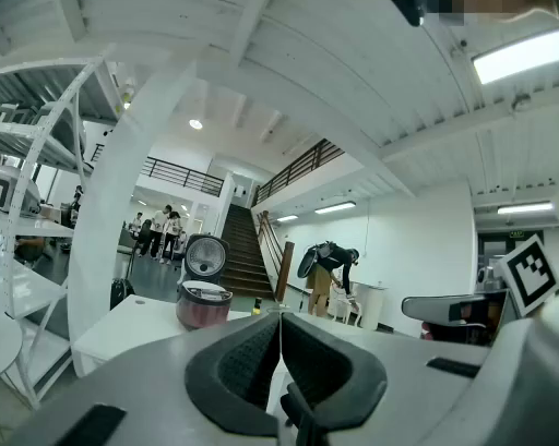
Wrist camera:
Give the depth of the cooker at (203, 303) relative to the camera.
Maybe 23.0 in.
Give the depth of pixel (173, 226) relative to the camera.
Maybe 162.3 in.
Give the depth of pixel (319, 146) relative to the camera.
Maybe 143.7 in.
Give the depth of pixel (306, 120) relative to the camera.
Maybe 62.7 in.
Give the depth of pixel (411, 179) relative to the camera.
Maybe 90.0 in.
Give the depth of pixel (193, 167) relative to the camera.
Maybe 226.0 in.
